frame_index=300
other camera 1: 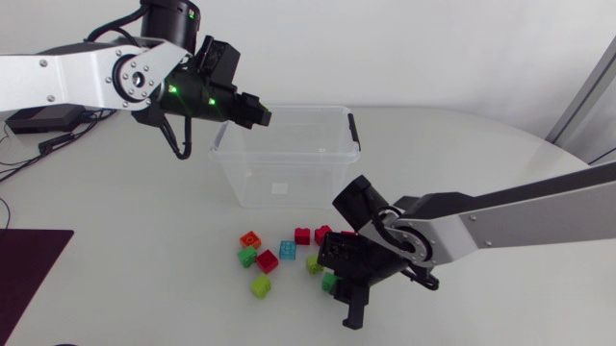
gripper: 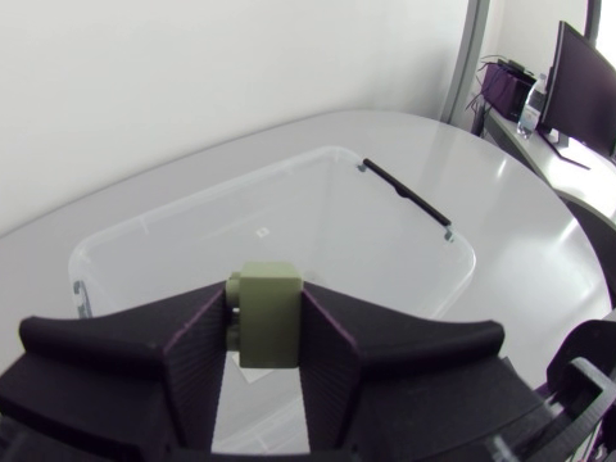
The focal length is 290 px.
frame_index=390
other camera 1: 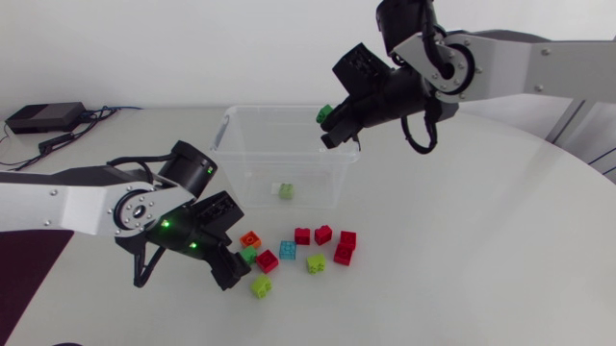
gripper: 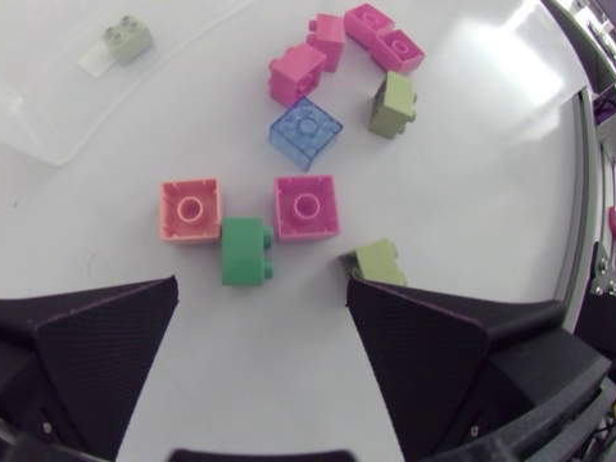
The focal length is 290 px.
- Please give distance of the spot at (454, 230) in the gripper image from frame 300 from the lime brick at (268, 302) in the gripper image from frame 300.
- 20.4 centimetres
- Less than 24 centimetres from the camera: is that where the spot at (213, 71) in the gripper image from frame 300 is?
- no
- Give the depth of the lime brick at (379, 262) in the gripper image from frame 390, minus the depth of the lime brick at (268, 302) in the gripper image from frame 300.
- 4.9 centimetres
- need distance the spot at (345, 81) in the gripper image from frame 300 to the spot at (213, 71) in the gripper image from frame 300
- 40.2 centimetres
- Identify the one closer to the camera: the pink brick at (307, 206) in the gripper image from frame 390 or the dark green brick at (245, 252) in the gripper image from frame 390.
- the dark green brick
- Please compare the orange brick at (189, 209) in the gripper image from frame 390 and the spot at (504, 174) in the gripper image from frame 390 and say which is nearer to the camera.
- the orange brick at (189, 209) in the gripper image from frame 390
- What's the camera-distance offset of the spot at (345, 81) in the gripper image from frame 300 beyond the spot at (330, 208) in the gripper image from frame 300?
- 41.0 centimetres
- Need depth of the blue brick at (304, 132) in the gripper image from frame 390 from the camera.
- 15.8 centimetres
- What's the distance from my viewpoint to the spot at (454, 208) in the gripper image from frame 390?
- 18.8 centimetres
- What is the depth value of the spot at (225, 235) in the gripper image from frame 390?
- 12.9 centimetres
